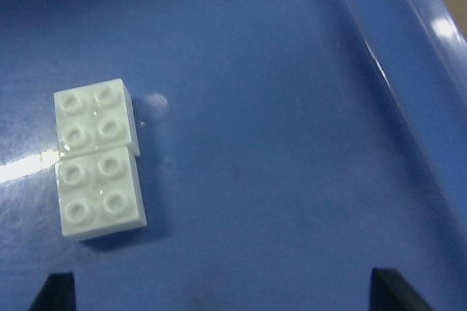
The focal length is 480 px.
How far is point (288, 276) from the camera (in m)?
0.20
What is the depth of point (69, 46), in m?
0.25
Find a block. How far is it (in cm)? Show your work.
Location: (97, 183)
Opposite edges: (90, 154), (106, 234)
Size in the image = √((106 - 90)² + (234 - 154)²) = 82 px
Real size ≈ 3.5 cm
Depth = focal length · real size / size in the image = 480 · 3.5 / 82 = 20.5 cm
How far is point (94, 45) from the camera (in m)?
0.25
